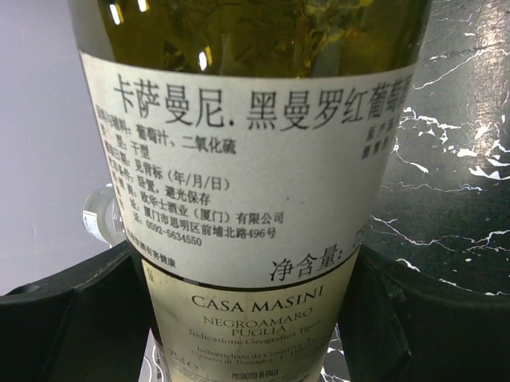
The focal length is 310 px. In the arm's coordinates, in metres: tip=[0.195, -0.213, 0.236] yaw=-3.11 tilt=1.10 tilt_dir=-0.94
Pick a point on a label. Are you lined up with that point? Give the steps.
Label: at (247, 178)
Spot straight below the gripper: (418, 207)
Gap right in the picture: about 0.070 m, ignoring height (the point only appears left of the landing spot because of the viewpoint)
Gap up in the picture: about 0.025 m
Picture right, in the arm's axes = (cos(yaw), sin(yaw)) = (cos(-3.11), sin(-3.11)) = (-1.000, -0.032)
Picture up, in the arm's axes = (-sin(yaw), cos(yaw)) = (0.032, -1.000)
Move = gap right * picture right + gap up * picture up = 0.070 * (-1.000, -0.032) + 0.025 * (0.032, -1.000) = (-0.069, -0.027) m
New position = tip + move = (0.195, -0.213) + (-0.069, -0.027) = (0.126, -0.240) m
Distance to move = sqrt((-0.069)^2 + (-0.027)^2) = 0.074 m
Lined up (within 0.02 m)? 0.074 >= 0.02, so no
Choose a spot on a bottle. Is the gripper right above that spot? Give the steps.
Bottle: at (247, 113)
Spot straight below the gripper: (418, 207)
Gap right in the picture: about 0.074 m, ignoring height (the point only appears left of the landing spot because of the viewpoint)
Gap up in the picture: about 0.035 m
Picture right, in the arm's axes = (cos(yaw), sin(yaw)) = (cos(-3.11), sin(-3.11)) = (-1.000, -0.032)
Picture up, in the arm's axes = (-sin(yaw), cos(yaw)) = (0.032, -1.000)
Move = gap right * picture right + gap up * picture up = 0.074 * (-1.000, -0.032) + 0.035 * (0.032, -1.000) = (-0.073, -0.037) m
New position = tip + move = (0.195, -0.213) + (-0.073, -0.037) = (0.122, -0.250) m
Distance to move = sqrt((-0.073)^2 + (-0.037)^2) = 0.082 m
Lined up (within 0.02 m)? 0.082 >= 0.02, so no
